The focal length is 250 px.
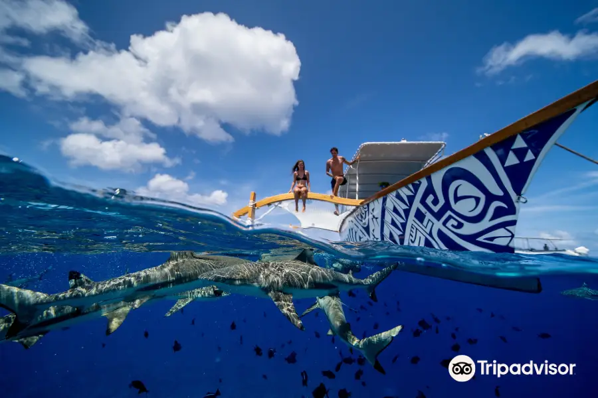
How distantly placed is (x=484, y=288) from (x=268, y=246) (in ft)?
48.4

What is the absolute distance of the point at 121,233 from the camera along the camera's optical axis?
9.75 m

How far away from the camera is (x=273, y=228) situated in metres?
8.79

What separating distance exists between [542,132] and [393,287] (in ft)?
61.1

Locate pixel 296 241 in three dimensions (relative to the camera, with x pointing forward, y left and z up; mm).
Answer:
(9836, 93, -1682)

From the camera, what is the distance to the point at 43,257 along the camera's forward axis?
16.0 metres

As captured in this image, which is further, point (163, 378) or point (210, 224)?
point (163, 378)

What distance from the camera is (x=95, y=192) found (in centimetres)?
630

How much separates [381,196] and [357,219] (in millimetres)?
2368

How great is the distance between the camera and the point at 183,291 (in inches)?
294

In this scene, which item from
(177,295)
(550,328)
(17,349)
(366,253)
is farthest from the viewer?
(550,328)

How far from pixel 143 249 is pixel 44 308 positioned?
7814 millimetres

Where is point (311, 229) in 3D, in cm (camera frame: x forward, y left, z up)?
(1017, -53, -125)

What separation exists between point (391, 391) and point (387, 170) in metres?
13.3

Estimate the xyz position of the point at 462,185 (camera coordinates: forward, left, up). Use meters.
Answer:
(4.54, -3.02, 0.25)

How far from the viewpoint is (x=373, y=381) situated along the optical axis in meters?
17.6

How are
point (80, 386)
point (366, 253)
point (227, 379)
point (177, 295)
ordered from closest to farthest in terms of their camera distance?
point (177, 295)
point (366, 253)
point (80, 386)
point (227, 379)

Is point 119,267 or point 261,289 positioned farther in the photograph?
point 119,267

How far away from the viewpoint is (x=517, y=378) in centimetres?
2670

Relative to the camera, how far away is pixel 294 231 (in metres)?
8.77

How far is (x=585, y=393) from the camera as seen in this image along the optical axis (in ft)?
82.2

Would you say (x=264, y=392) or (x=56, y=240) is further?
(x=264, y=392)

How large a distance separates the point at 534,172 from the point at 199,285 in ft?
25.5
